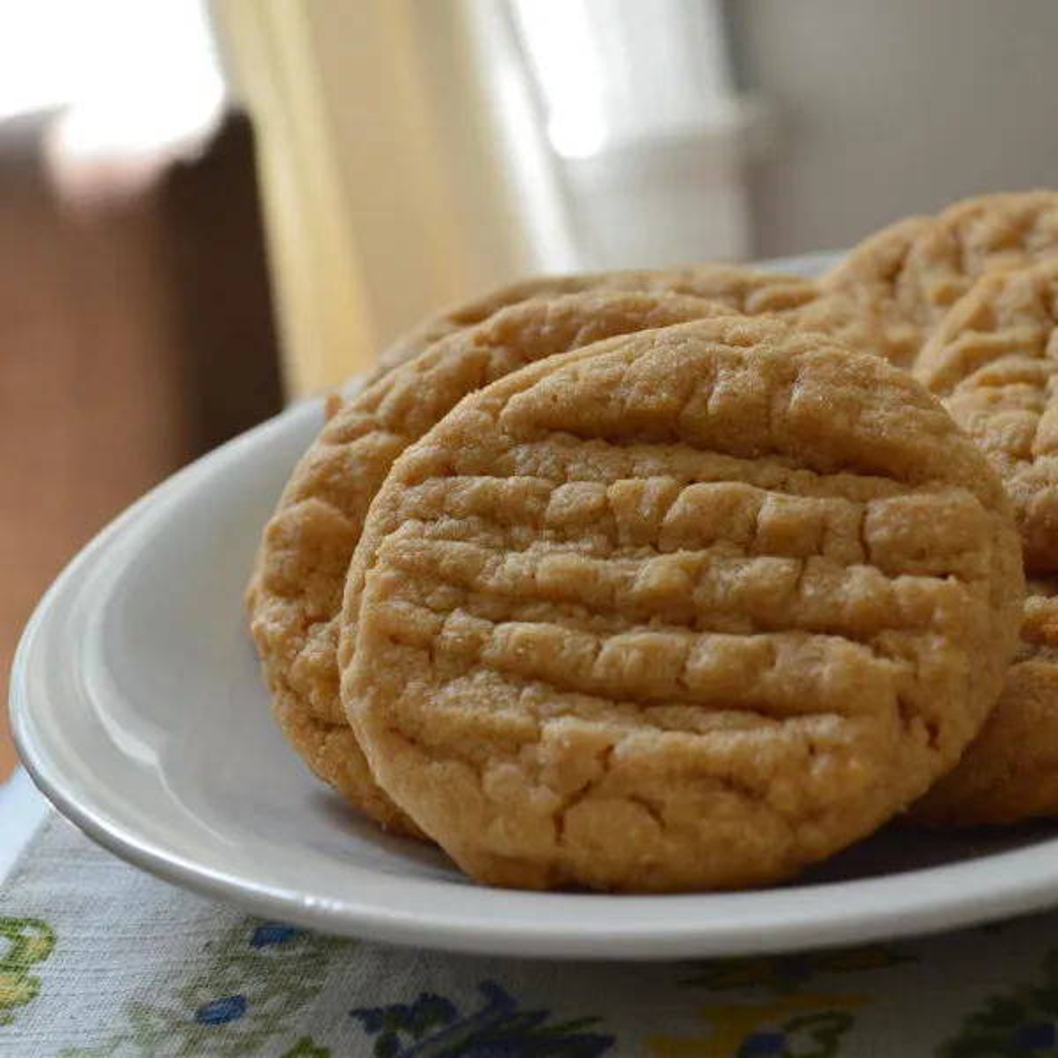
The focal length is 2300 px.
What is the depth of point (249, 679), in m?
0.304
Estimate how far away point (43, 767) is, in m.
0.260
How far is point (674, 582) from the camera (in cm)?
24.5
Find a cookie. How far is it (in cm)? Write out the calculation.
Location: (678, 612)
Edges: (344, 702), (1011, 517)
Size in pixels = sqrt((1011 - 344)^2 + (702 - 517)^2) = 692 px
Actual size: about 7.4 cm
Depth = focal length * actual size / size in pixels = 2300 * 7.4 / 692 = 24.6 cm
